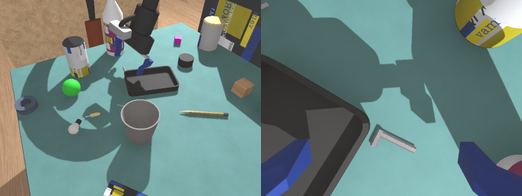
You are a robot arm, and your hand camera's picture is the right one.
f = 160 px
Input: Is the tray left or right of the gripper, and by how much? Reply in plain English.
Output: Approximately 8.5 cm to the left.
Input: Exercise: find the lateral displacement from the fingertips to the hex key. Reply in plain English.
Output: Should be 0.4 cm to the right.
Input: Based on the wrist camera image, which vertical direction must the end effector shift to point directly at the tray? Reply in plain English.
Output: Up from the camera's view.
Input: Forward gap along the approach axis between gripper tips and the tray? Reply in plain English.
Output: Something like 2.3 cm.
